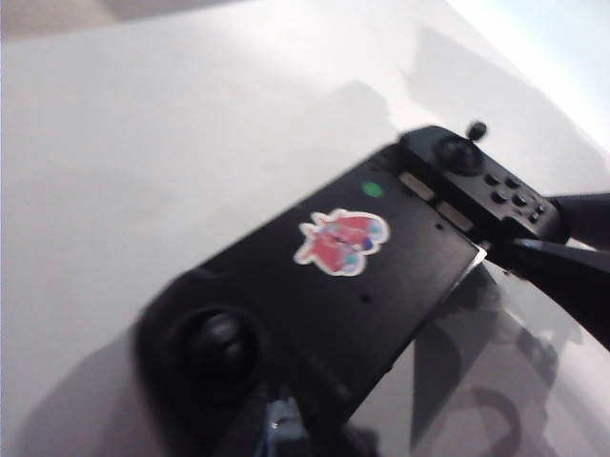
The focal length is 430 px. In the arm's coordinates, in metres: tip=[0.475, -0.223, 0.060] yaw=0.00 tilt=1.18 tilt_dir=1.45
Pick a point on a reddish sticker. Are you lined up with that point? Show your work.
Reddish sticker: at (342, 241)
Going straight down, the gripper lands: below the image
Offset right in the image ~ 0.039 m
Offset up in the image ~ 0.091 m
Image right, in the arm's axes = (cos(yaw), sin(yaw)) = (cos(0.00), sin(0.00)) = (1.000, 0.000)
Image up, in the arm's axes = (-sin(yaw), cos(yaw)) = (0.000, 1.000)
Move = offset right * image right + offset up * image up = 0.039 * (1.000, 0.000) + 0.091 * (0.000, 1.000) = (0.039, 0.091) m
New position = tip + move = (0.475, -0.223) + (0.039, 0.091) = (0.514, -0.132) m
Distance to move = sqrt(0.039**2 + 0.091**2) = 0.099 m
Lined up (within 0.02 m)? 0.099 >= 0.02, so no
